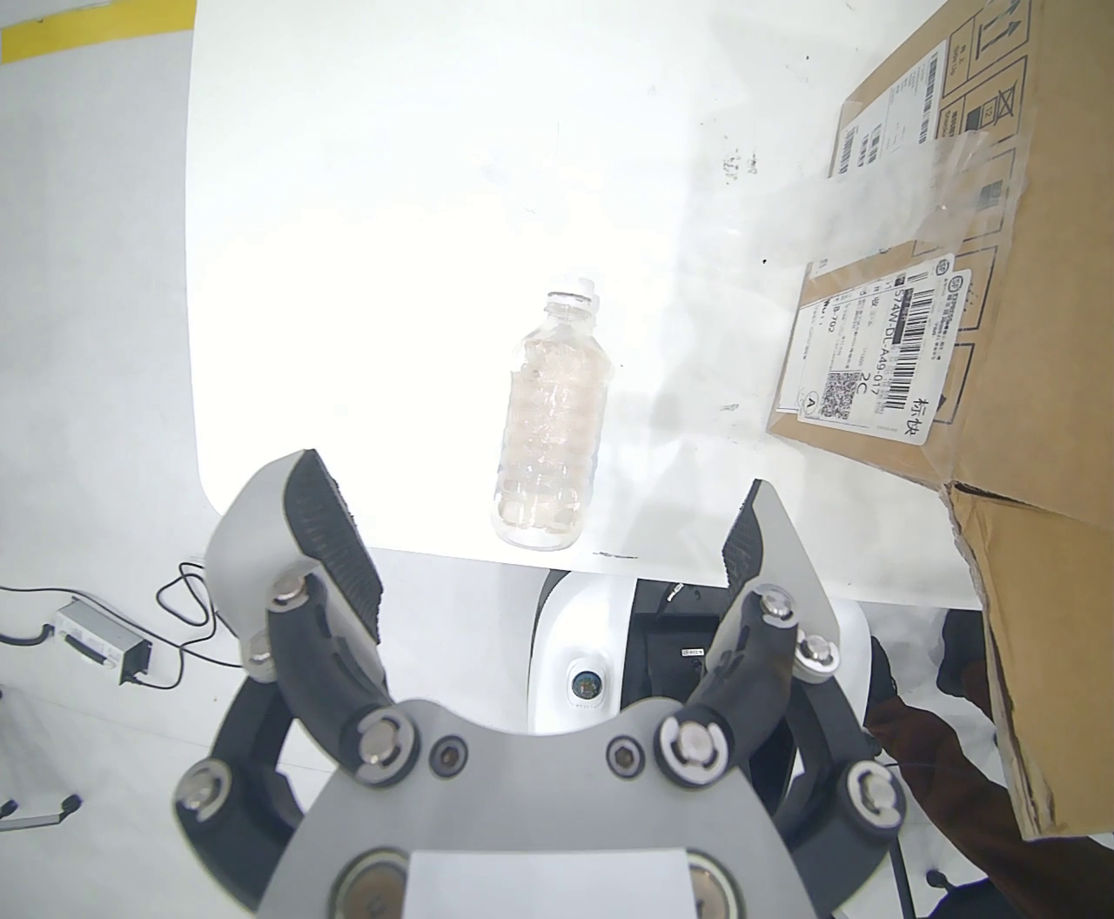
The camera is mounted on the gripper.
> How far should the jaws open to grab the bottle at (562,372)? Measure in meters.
0.064 meters.
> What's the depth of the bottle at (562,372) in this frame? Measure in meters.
0.264 meters.
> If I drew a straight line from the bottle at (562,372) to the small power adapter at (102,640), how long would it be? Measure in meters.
1.559 meters.
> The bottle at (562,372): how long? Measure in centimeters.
20.0 centimeters.
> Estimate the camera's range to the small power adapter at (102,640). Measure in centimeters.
105.1 centimeters.
